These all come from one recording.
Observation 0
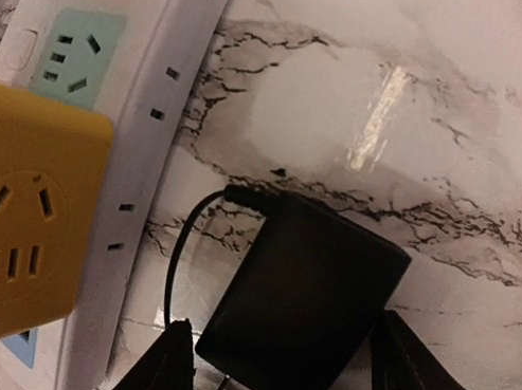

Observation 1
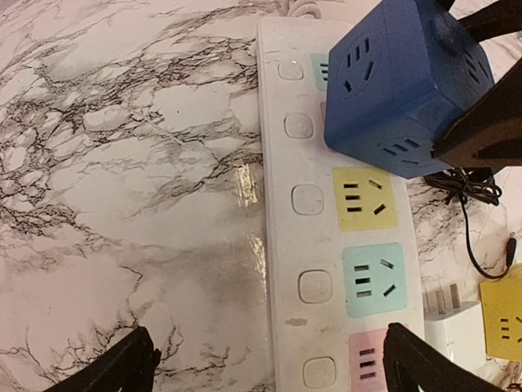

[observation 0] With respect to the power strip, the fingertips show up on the right side of the frame.
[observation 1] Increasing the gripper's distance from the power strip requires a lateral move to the left.
